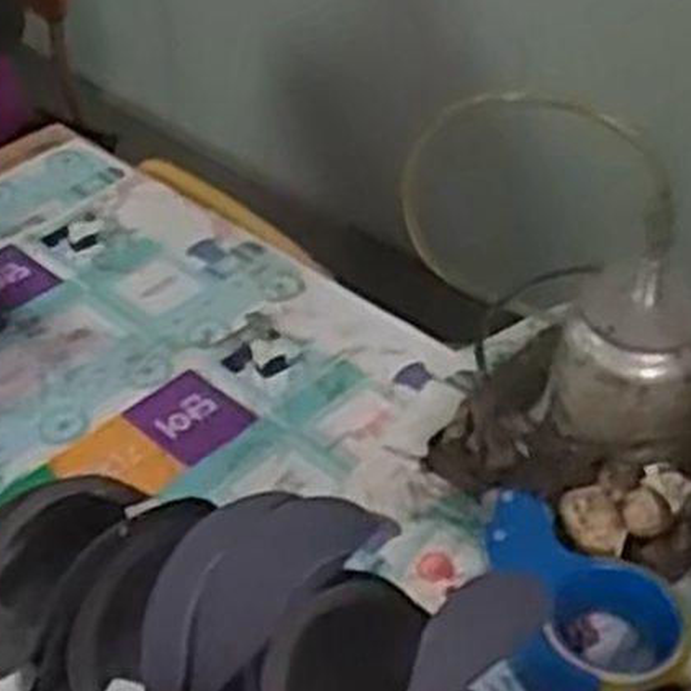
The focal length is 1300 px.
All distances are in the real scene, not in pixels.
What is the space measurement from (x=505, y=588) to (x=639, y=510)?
32.6 cm

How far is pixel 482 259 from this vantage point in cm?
98.3

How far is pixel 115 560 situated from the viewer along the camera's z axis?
0.650 m

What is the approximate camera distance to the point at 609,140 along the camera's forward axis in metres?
0.865

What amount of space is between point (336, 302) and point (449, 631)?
24.16 inches

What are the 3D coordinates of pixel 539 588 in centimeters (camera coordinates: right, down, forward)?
(8.5, 10.5, 58.8)

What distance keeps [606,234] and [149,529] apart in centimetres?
44.4

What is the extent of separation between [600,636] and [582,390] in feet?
0.523

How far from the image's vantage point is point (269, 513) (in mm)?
589

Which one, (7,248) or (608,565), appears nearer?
(608,565)

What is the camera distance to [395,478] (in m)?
0.985

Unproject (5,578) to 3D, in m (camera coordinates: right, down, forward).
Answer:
(-0.179, 0.121, 0.705)

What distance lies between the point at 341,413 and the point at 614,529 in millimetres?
253

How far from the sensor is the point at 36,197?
4.307ft

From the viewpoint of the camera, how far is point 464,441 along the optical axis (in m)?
0.966

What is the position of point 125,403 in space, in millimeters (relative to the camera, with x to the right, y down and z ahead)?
(-175, 44, 1046)

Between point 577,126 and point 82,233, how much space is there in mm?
565

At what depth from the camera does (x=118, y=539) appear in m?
0.657

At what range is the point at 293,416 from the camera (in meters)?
1.045
